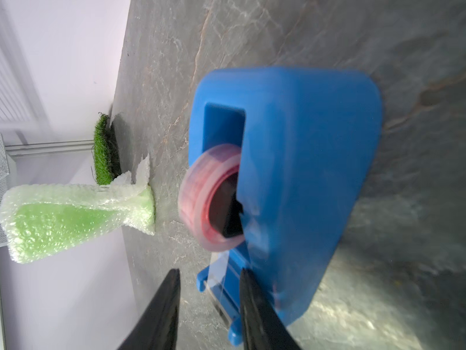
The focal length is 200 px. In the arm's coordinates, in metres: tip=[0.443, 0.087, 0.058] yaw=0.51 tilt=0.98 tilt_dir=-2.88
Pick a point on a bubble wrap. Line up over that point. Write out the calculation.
Bubble wrap: at (50, 216)
Going straight down, the gripper lands at: (226, 272)
Error right in the image ~ -0.227 m
Error up in the image ~ -0.041 m, ignoring height (the point only appears above the landing spot because of the viewpoint)
Image right, in the arm's axes = (cos(yaw), sin(yaw)) = (cos(0.51), sin(0.51)) = (0.873, 0.488)
Image up, in the arm's axes = (-sin(yaw), cos(yaw)) = (-0.488, 0.873)
Move = error right * image right + error up * image up = -0.227 * (0.873, 0.488) + (-0.041) * (-0.488, 0.873) = (-0.178, -0.147) m
Target = tip + move = (0.443, 0.087) + (-0.178, -0.147) = (0.265, -0.060) m
Distance to move = sqrt((-0.178)**2 + (-0.147)**2) = 0.231 m
Already lined up (within 0.02 m)? 0.231 >= 0.02, so no
